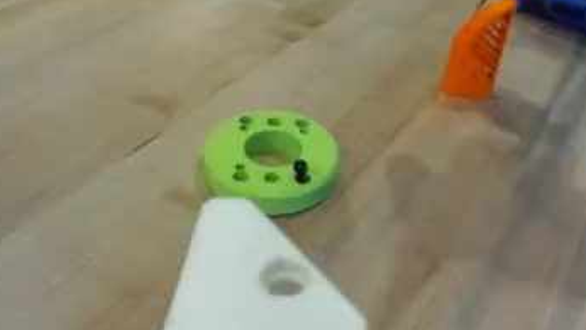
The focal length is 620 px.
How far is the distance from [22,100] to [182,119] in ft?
0.37

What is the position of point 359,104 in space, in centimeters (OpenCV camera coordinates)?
(5.4, -4.9, 48.9)

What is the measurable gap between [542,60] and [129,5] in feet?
1.29

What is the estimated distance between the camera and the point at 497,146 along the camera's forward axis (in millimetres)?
460

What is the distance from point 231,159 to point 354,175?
0.282 ft

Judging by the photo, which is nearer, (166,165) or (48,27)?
(166,165)

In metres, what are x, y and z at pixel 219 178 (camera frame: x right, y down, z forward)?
(-0.045, 0.008, 0.389)

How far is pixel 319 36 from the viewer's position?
0.57 metres

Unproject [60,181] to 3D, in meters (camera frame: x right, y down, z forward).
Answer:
(-0.145, 0.010, 0.408)

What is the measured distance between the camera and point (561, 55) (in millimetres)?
573

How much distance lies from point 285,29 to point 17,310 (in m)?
0.34

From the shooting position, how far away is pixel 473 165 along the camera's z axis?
1.446 ft

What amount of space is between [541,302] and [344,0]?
38.1 centimetres

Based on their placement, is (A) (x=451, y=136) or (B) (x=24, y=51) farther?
(B) (x=24, y=51)

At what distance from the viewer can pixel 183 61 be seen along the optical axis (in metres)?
0.52

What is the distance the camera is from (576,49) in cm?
58.1

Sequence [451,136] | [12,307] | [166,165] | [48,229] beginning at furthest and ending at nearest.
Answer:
[451,136] → [166,165] → [48,229] → [12,307]

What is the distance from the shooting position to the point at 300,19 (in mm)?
590

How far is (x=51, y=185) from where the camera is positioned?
40.5cm

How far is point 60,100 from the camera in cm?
47.1

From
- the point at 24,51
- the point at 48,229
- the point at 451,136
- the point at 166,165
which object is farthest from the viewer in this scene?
the point at 24,51

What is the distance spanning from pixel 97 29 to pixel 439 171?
322 millimetres

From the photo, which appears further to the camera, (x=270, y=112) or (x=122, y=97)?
(x=122, y=97)
